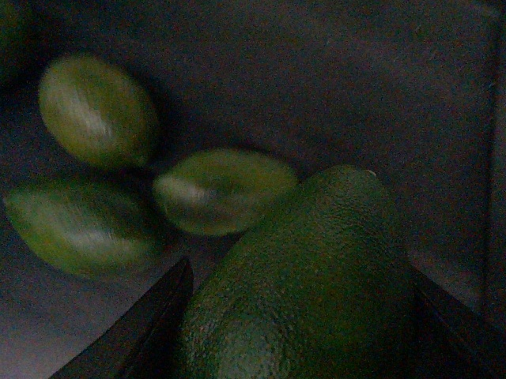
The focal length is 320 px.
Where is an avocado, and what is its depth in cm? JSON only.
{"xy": [308, 299], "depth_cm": 6.3}
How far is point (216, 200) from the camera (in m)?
0.186
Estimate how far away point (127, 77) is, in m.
0.206
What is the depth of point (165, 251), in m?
0.208
